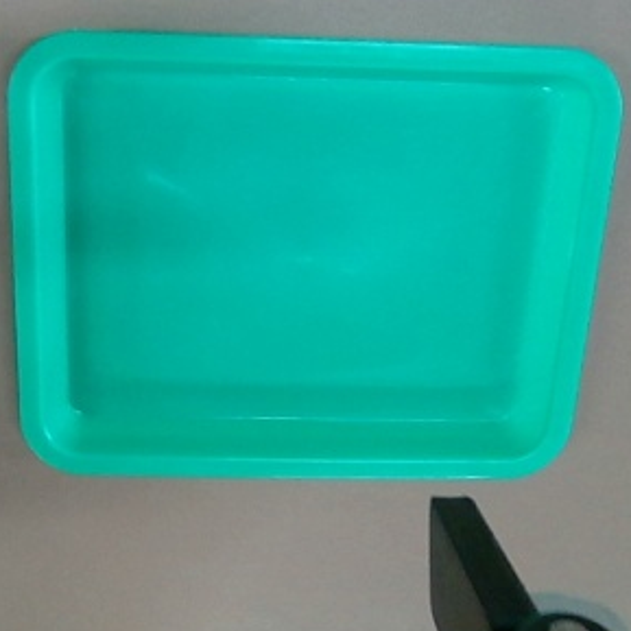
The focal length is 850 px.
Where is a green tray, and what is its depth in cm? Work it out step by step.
Pixel: (306, 256)
Edges: (14, 250), (596, 266)
Size in pixels = √((596 - 14)² + (266 - 250)²) = 582 px
Real size ≈ 33.5 cm
Depth = focal length · real size / size in pixels = 850 · 33.5 / 582 = 48.9 cm
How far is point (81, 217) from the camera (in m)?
0.49
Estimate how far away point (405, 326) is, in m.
0.52
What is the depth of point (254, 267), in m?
0.51
